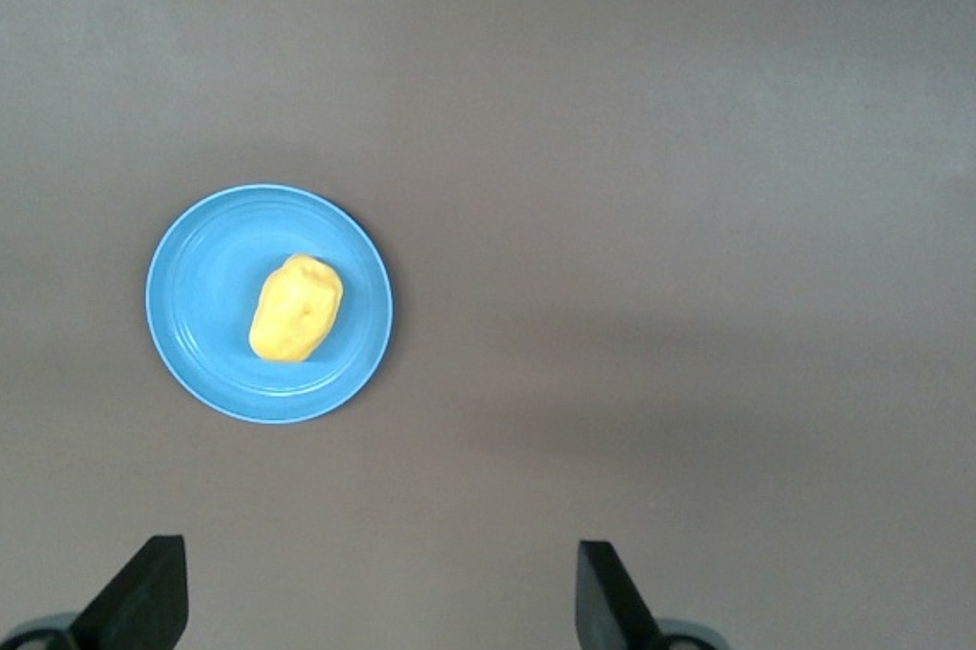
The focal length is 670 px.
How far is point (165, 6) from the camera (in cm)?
50.6
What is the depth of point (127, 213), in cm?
54.1
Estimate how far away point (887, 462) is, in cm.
59.7
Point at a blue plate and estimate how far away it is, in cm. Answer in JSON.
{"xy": [215, 258], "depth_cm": 54.4}
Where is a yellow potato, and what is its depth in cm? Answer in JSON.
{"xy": [302, 292], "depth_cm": 50.4}
